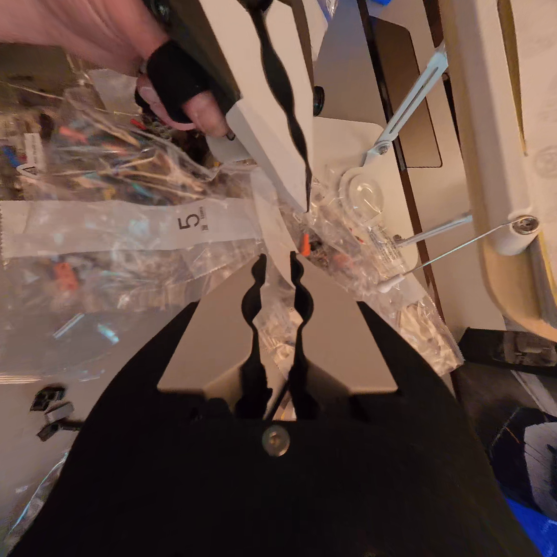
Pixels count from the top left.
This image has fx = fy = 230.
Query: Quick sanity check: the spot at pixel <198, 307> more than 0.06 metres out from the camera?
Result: yes
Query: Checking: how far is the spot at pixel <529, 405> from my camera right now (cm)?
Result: The depth is 28.1 centimetres.
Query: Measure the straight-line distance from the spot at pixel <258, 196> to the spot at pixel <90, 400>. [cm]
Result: They're about 21.3 centimetres apart.
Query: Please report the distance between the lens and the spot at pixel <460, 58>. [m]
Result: About 0.166 metres from the camera.
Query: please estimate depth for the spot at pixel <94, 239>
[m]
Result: Depth: 0.176 metres.
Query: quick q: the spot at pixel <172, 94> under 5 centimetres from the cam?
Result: no
